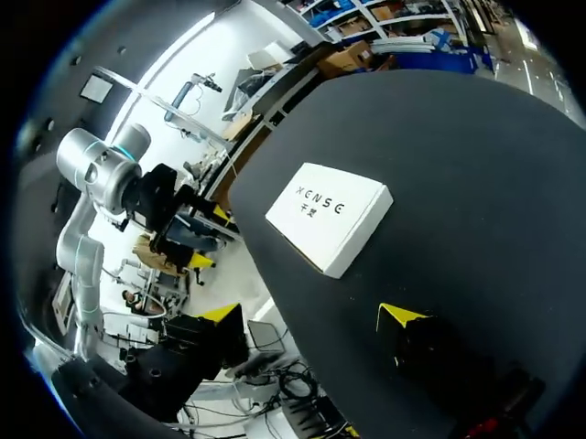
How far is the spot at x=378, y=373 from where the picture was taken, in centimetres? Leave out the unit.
17.6
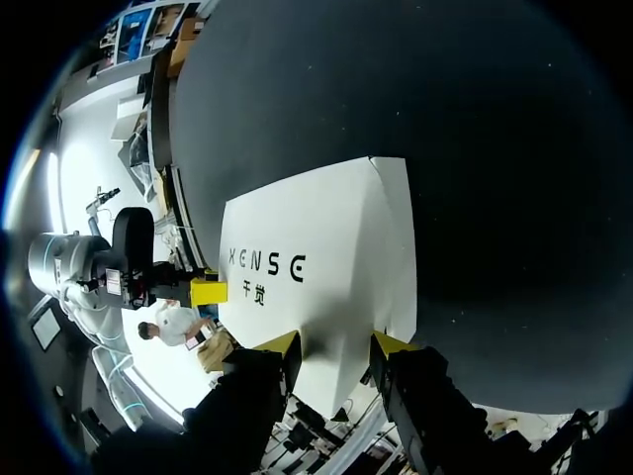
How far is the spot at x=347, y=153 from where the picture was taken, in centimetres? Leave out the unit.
14.4
